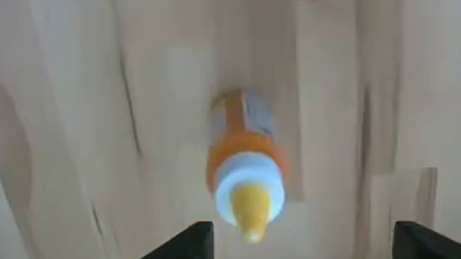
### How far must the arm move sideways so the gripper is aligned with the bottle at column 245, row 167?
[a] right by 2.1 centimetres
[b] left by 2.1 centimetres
b

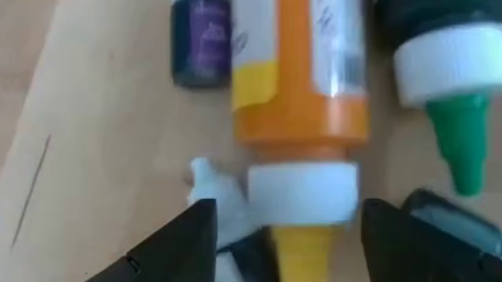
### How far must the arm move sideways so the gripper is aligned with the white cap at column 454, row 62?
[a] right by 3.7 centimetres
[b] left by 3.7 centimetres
a

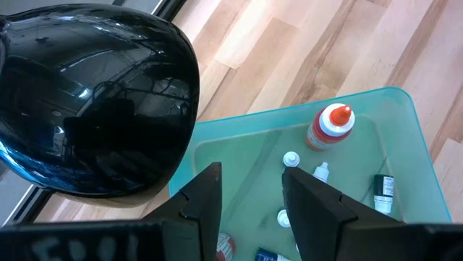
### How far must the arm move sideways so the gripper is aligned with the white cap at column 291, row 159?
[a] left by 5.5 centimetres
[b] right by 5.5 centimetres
b

